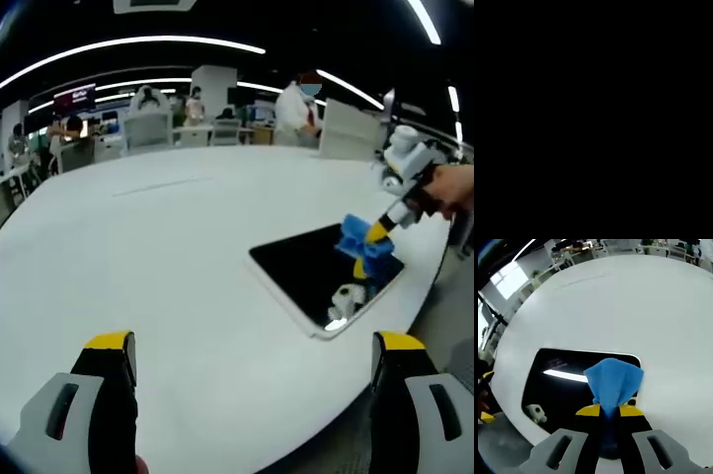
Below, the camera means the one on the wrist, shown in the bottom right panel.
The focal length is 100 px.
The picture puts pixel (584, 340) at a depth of 0.196 metres.
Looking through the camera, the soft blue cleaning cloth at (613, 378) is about 0.105 metres away.
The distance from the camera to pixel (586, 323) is 0.217 metres.
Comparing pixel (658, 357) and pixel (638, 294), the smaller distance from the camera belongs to pixel (658, 357).
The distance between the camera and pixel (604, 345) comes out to 0.175 metres.
